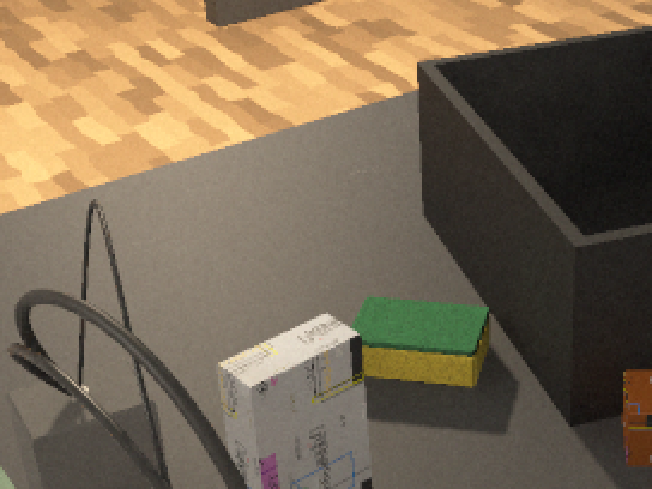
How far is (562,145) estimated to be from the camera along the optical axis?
144.9 centimetres

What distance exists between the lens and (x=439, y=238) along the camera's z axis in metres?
1.413

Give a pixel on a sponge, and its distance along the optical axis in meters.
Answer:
[423, 341], 1.178 meters

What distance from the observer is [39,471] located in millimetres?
991

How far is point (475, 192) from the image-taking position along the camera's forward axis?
4.143 feet

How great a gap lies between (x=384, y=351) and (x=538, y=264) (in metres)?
0.156

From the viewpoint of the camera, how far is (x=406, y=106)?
1.710 meters

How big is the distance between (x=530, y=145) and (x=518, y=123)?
30 mm

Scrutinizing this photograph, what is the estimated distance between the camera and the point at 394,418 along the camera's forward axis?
1149 mm

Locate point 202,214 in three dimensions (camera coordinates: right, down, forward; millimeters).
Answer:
(-132, -32, 1496)

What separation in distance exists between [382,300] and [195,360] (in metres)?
0.177

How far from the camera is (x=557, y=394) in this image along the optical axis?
1.136 meters

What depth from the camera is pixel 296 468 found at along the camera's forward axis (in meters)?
0.939

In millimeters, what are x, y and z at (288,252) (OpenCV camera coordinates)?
(-37, 9, 1410)
